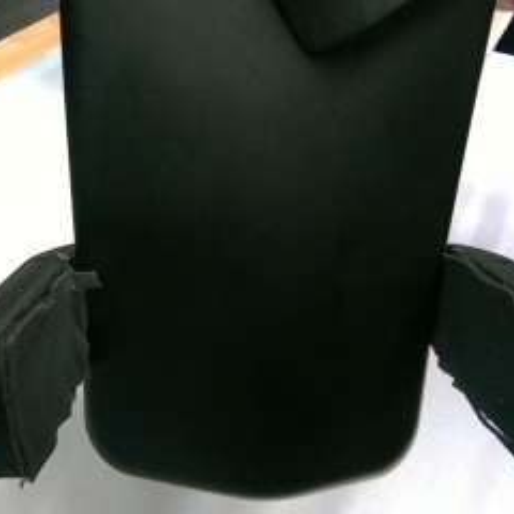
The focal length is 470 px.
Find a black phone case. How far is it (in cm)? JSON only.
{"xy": [266, 153], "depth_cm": 8.4}
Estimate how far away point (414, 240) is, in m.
0.087
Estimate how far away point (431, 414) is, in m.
0.199
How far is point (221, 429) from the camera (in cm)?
9.5
